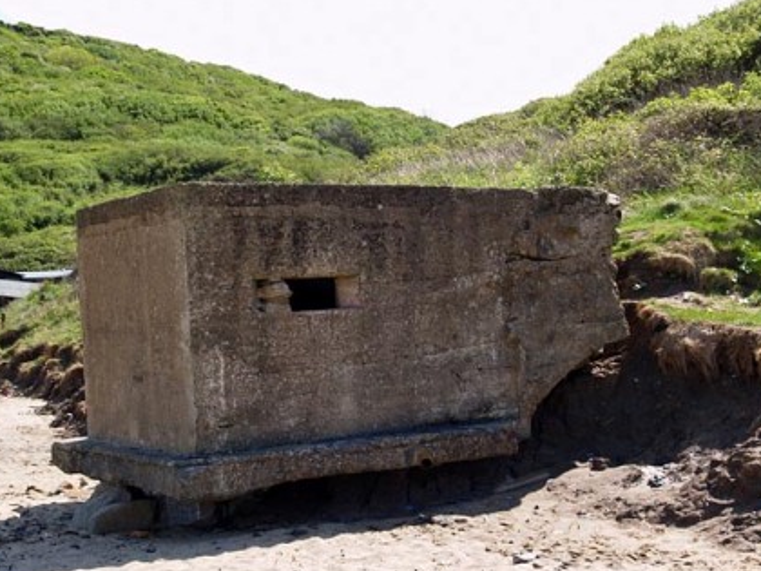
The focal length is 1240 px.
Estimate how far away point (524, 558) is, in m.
7.305
